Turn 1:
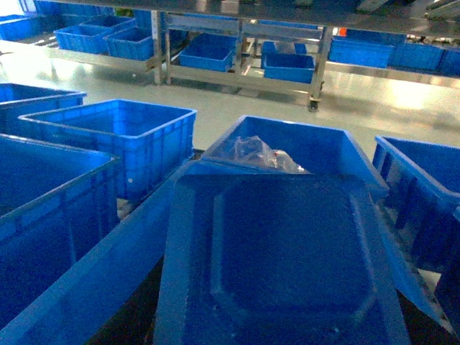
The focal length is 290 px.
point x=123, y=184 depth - 0.67 m
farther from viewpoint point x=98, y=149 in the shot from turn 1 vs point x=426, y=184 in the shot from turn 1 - point x=98, y=149 in the shot from turn 1
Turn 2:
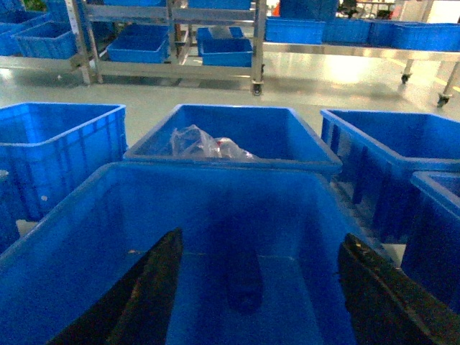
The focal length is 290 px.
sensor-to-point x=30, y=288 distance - 0.26 m
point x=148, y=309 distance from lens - 0.07 m
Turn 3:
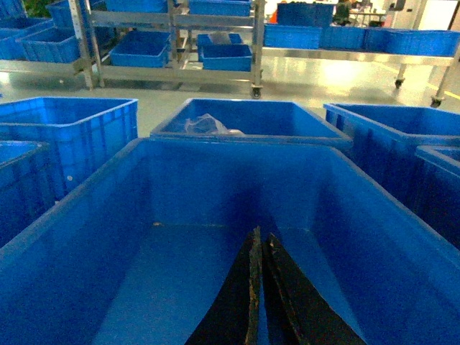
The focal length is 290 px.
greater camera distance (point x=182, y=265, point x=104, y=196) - point x=182, y=265
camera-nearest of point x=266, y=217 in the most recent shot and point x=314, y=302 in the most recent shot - point x=314, y=302 in the most recent shot
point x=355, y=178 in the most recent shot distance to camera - 0.36 m
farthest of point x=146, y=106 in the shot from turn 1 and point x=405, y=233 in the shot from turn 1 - point x=146, y=106 in the shot from turn 1
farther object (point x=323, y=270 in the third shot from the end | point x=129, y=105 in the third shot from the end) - point x=129, y=105 in the third shot from the end
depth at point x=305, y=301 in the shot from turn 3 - 0.07 m
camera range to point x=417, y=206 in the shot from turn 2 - 0.43 m
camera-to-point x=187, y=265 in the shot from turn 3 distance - 0.42 m
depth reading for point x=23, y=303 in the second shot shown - 0.25 m
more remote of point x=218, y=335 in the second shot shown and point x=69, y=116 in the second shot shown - point x=69, y=116 in the second shot shown
